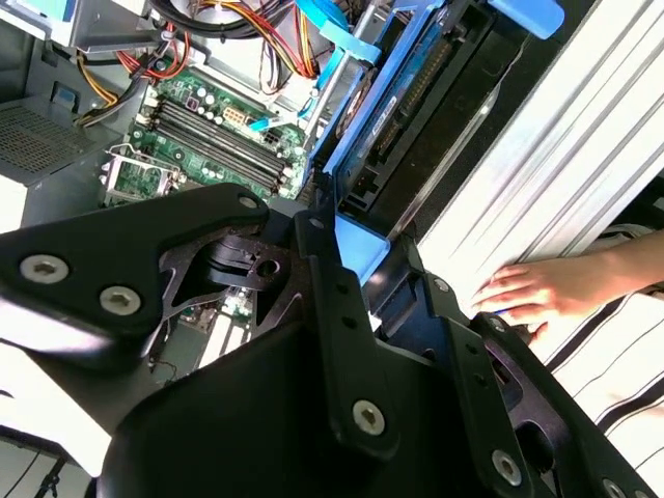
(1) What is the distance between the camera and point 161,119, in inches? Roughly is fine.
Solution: 16 inches.
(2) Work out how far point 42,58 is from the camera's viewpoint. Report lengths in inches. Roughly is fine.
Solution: 15 inches.
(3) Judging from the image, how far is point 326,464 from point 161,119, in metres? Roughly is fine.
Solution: 0.41 metres.
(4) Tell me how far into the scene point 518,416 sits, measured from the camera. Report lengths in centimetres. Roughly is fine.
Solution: 10 centimetres.
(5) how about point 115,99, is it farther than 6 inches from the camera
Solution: Yes.
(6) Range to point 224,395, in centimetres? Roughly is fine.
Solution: 6 centimetres.
